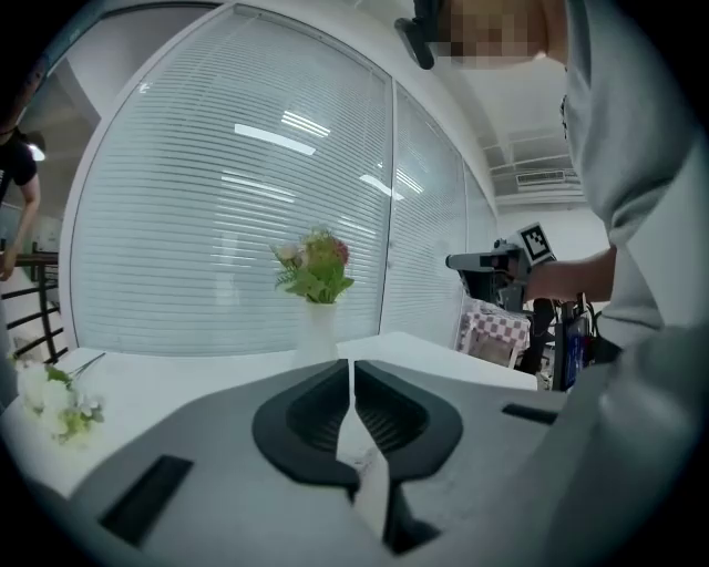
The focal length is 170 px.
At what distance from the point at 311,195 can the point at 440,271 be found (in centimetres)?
98.0

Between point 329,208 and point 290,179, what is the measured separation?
165 millimetres

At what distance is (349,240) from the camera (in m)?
0.632

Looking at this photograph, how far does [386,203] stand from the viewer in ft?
2.400

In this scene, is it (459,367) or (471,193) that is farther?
(471,193)

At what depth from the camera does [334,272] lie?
0.279 m

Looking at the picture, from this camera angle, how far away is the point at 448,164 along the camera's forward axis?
1.168 meters

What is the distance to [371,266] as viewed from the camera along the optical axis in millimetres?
709

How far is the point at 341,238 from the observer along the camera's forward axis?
2.004 ft

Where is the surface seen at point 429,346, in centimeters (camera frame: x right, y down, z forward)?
(32.0, 26.8, 64.9)

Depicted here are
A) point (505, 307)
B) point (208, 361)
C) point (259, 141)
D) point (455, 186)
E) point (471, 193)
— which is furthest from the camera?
point (471, 193)

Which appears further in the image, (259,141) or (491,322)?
(491,322)

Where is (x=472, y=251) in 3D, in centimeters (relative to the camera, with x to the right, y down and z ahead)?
(130.0, -34.2, 159.4)

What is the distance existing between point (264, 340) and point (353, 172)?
70.9 centimetres

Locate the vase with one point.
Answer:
(319,332)

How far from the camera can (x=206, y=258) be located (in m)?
0.353

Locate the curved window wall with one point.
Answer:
(222,222)

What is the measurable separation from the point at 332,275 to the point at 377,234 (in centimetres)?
50.2

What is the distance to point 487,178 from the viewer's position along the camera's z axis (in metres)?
2.326
